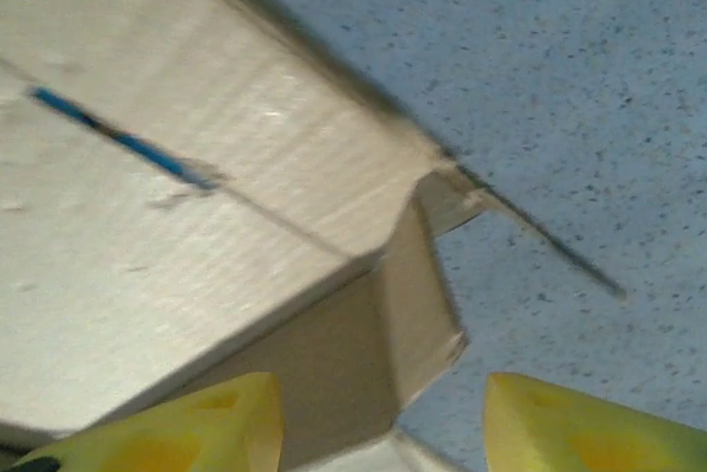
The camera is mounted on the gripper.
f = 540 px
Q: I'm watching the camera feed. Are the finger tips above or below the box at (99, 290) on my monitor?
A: The finger tips appear below the box at (99, 290) in the image.
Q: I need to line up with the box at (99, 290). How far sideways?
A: For the box at (99, 290): 8.0 centimeters left.
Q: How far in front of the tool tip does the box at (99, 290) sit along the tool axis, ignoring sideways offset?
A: Still 5.8 centimeters.
